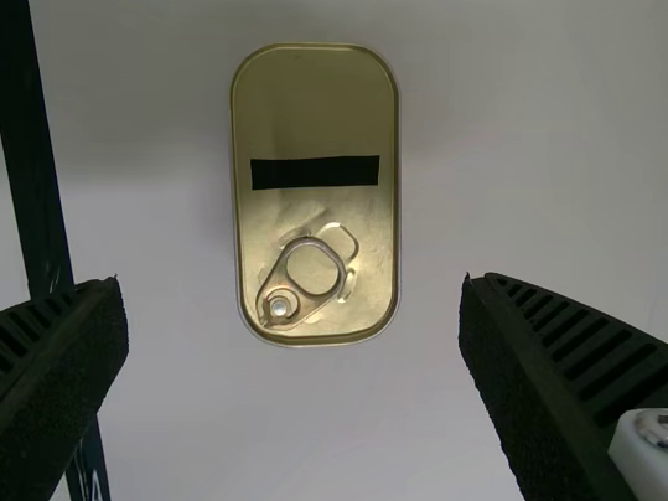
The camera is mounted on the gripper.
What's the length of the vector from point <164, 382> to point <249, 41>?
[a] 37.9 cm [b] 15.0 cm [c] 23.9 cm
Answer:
b
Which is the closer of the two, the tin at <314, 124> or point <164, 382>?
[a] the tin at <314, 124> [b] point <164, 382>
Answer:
a
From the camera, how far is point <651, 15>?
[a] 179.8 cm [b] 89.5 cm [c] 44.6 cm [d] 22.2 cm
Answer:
d
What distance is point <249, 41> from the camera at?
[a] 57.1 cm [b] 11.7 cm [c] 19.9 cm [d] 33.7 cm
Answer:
c
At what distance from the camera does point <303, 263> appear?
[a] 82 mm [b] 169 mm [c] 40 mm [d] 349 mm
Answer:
b
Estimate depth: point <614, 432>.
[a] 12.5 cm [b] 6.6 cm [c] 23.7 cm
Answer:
b
